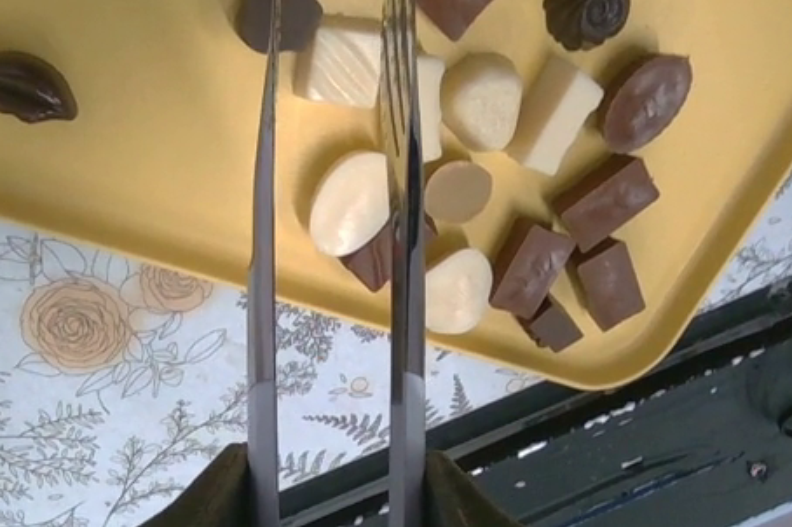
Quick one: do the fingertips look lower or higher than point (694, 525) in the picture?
higher
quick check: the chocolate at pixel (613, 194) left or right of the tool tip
right
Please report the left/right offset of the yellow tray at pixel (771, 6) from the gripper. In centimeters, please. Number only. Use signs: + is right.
15.5
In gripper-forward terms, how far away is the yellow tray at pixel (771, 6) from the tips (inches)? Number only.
7.6
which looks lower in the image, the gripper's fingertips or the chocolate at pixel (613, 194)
the gripper's fingertips
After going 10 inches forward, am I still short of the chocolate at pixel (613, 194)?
no
